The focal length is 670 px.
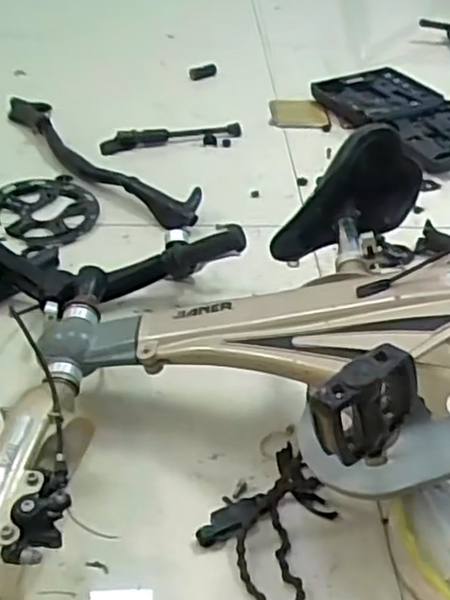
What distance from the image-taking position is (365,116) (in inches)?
54.92

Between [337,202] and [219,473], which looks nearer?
[219,473]

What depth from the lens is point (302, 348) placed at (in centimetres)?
66.4

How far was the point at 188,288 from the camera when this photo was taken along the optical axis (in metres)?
0.978

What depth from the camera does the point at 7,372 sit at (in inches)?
33.08

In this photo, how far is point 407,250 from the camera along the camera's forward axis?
3.468 feet

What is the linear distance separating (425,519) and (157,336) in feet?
1.079

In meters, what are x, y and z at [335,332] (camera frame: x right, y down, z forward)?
(0.108, 0.031, 0.656)

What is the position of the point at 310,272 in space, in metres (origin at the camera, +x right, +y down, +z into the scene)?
(0.129, -0.041, 1.017)

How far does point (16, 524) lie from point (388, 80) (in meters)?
1.279

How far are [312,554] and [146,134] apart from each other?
851 millimetres

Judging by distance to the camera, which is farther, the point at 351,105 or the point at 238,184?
the point at 351,105

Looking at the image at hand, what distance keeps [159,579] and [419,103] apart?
1168 millimetres

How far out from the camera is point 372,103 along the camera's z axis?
1.431 m

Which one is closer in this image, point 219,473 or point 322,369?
point 322,369

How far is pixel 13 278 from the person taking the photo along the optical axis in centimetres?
91.6

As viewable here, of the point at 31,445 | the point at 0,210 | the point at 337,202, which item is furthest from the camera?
the point at 0,210

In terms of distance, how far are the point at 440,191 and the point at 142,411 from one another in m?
0.753

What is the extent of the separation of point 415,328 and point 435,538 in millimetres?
196

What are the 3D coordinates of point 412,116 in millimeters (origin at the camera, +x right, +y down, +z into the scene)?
(392, -385, 1403)

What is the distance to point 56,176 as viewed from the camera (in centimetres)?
116.7

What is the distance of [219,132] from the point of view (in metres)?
1.292

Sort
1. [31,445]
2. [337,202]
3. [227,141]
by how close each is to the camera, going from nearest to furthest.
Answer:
[31,445], [337,202], [227,141]
